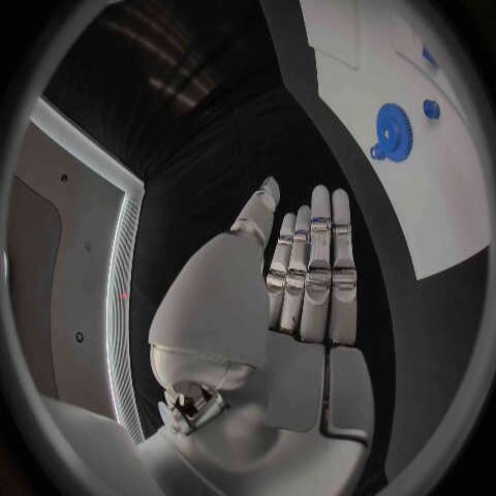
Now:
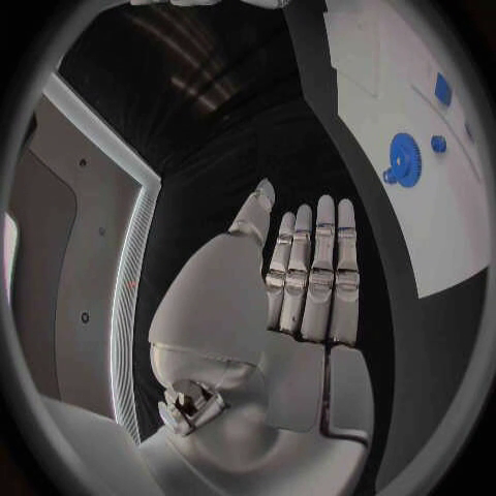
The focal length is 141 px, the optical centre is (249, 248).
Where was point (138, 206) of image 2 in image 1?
[123, 214]
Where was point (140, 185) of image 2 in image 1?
[123, 193]
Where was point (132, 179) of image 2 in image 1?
[115, 187]
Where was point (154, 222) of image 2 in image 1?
[140, 229]
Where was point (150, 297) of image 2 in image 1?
[141, 305]
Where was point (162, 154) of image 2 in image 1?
[144, 158]
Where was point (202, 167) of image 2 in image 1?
[184, 167]
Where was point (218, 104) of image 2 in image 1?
[197, 101]
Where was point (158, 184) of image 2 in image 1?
[141, 189]
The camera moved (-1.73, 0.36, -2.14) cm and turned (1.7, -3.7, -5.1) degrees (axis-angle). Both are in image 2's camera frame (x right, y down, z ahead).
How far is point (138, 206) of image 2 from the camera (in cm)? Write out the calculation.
Same point in image 1: (123, 214)
Lens distortion: too large to triangulate
Estimated depth ≈ 133.1 cm
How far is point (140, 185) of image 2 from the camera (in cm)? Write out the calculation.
Same point in image 1: (123, 193)
Lens distortion: too large to triangulate
Estimated depth ≈ 134.0 cm
